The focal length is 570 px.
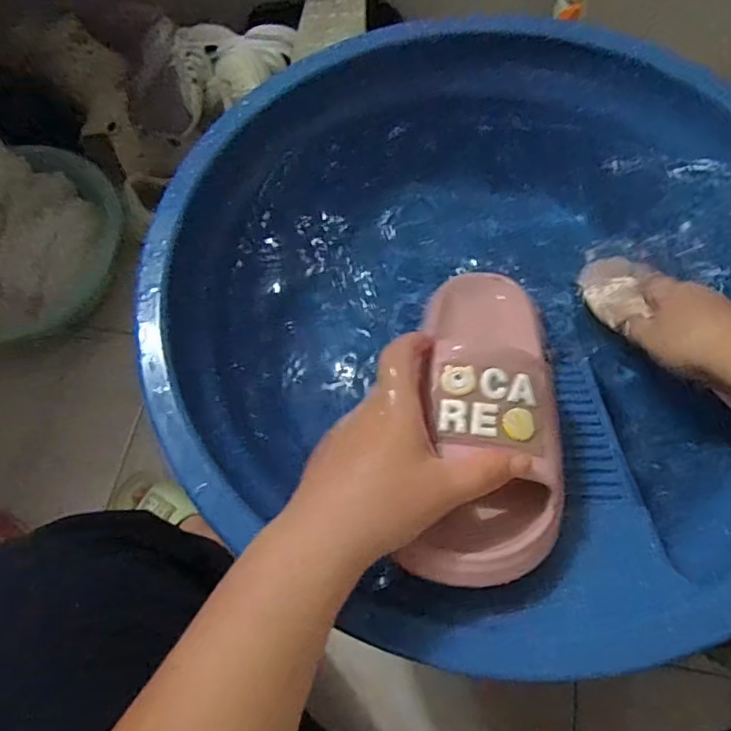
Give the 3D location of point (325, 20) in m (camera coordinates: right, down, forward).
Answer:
(-0.061, -0.535, 0.890)

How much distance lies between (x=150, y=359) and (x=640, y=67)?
0.447 metres

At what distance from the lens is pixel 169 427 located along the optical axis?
0.348m

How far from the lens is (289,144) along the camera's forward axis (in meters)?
0.489

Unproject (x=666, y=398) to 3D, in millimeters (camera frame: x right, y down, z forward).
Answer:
(229, 25, 437)

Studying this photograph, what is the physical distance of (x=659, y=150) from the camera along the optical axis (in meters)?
0.477

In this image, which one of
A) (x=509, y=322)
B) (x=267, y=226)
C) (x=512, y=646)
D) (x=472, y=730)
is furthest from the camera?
(x=472, y=730)

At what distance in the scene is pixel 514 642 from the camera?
0.302m

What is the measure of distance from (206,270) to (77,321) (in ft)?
1.716

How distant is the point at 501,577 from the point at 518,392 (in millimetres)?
99

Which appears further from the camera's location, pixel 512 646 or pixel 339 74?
pixel 339 74

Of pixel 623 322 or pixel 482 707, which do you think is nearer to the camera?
pixel 623 322

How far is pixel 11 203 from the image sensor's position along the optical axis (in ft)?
2.463

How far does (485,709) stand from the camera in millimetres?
663

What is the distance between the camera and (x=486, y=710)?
66.2 cm

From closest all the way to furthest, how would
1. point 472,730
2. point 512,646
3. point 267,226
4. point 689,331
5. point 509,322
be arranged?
point 512,646 → point 689,331 → point 509,322 → point 267,226 → point 472,730

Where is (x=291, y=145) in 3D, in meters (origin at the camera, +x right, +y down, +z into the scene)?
(-0.063, -0.188, 0.490)

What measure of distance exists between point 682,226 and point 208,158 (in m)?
0.380

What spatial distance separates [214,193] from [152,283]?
0.098 m

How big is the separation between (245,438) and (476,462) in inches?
6.68

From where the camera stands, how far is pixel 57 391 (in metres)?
0.887

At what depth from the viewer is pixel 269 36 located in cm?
94.2

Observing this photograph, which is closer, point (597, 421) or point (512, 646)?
point (512, 646)
